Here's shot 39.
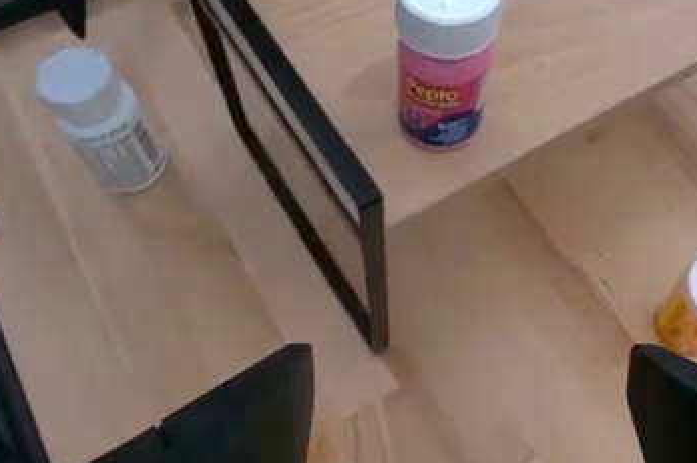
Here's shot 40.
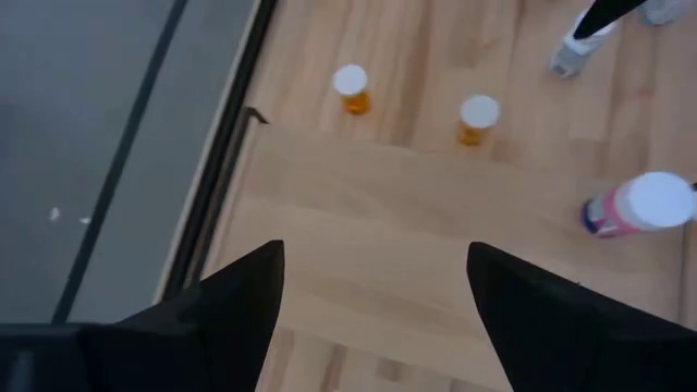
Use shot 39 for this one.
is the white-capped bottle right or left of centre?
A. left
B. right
A.
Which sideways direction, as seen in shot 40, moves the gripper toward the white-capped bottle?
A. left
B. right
B.
